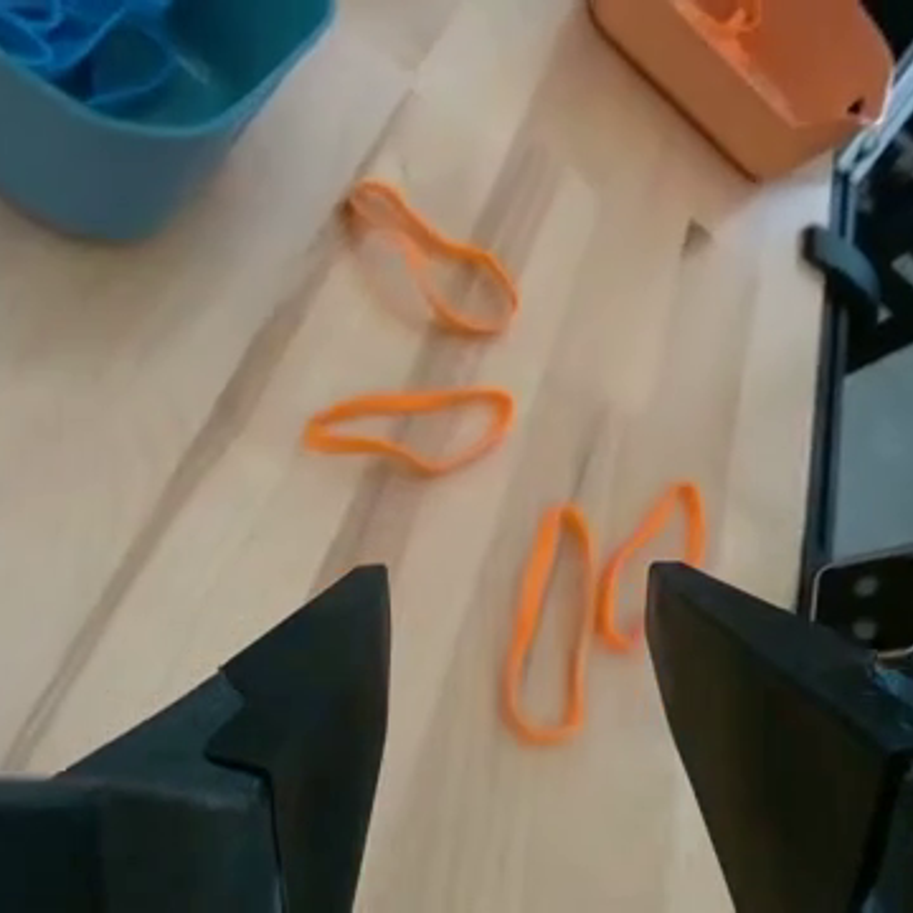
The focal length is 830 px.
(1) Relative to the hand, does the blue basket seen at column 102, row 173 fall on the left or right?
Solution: Left
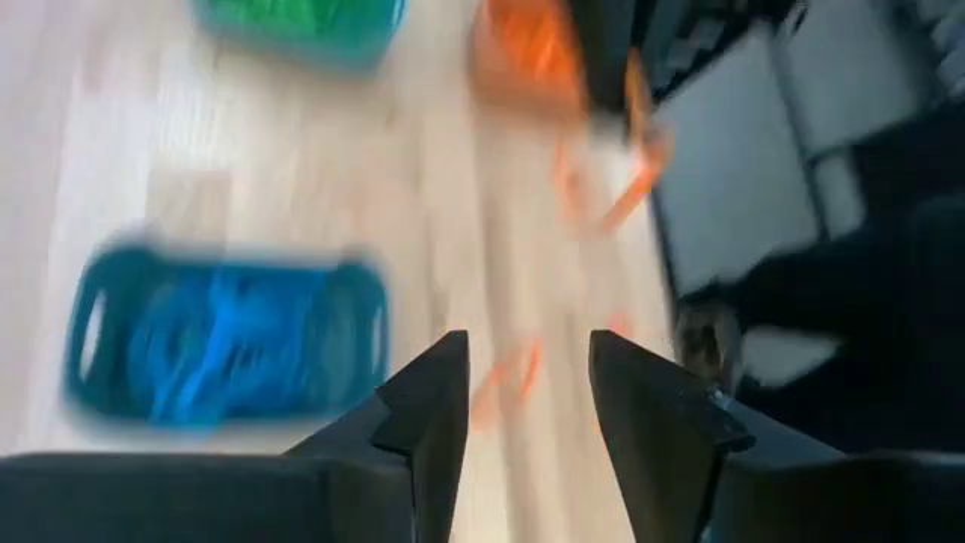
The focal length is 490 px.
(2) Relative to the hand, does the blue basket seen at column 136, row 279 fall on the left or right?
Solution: Left
